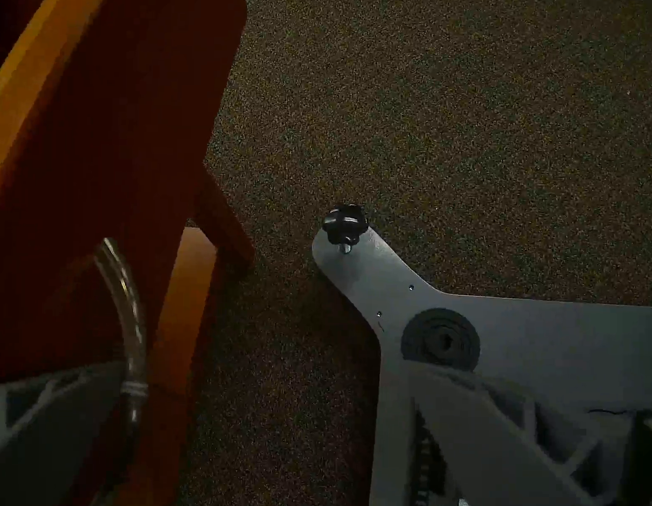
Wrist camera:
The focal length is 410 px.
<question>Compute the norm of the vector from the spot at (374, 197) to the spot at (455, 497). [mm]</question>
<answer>Approx. 482 millimetres</answer>
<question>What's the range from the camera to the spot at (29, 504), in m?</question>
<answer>Approx. 0.060 metres</answer>
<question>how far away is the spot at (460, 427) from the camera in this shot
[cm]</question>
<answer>Approx. 8.7 centimetres</answer>
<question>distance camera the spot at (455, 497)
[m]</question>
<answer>Approx. 0.429 metres</answer>
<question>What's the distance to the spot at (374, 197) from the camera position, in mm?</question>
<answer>Approx. 742 millimetres</answer>
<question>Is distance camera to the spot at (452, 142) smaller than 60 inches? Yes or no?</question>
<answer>Yes</answer>
